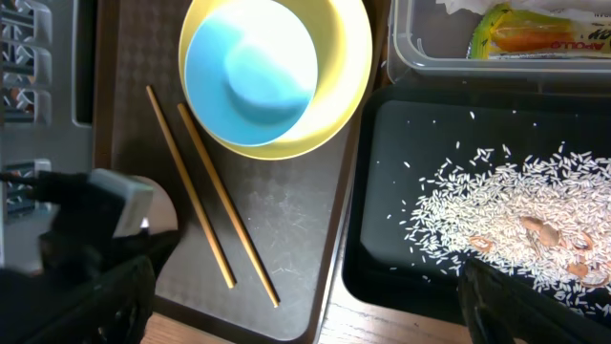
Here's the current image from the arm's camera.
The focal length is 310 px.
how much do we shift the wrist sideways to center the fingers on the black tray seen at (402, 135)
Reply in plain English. To line the gripper up with the black tray seen at (402, 135), it needs to move 3.5 inches right.
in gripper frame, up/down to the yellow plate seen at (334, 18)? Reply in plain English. The vertical component of the yellow plate's offset from the gripper axis, in the wrist image, is 3.1 inches up.
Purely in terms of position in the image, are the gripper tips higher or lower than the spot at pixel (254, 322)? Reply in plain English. In the image, the gripper tips appear higher than the spot at pixel (254, 322).
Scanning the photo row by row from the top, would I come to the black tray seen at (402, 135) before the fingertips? Yes.
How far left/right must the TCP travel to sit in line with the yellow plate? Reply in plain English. To line the gripper up with the yellow plate, it needs to move 1.1 inches right.
